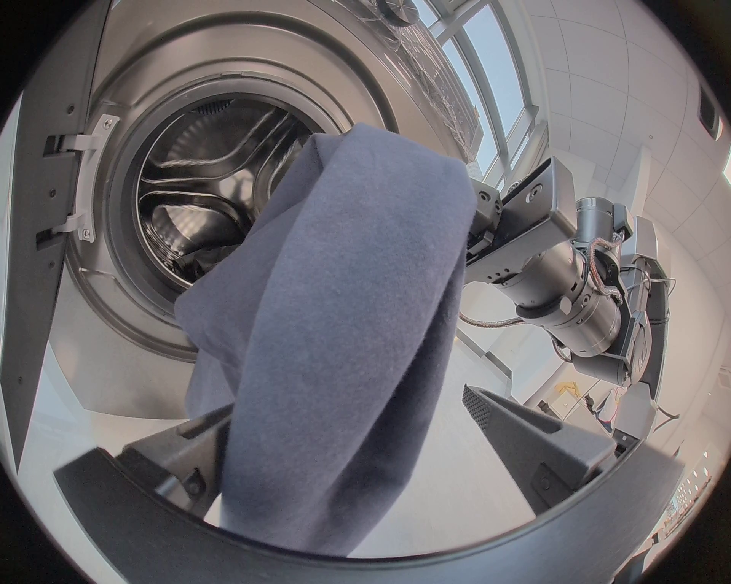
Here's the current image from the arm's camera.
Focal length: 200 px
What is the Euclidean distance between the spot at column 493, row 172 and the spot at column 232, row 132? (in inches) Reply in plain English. Roughly 91 inches in a straight line.
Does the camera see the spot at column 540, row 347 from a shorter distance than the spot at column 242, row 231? no
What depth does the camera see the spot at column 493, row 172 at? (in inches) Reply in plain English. It's 65 inches away.
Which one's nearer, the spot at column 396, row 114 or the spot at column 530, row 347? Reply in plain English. Looks like the spot at column 396, row 114.
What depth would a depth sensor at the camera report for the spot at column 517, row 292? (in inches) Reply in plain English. 4 inches.
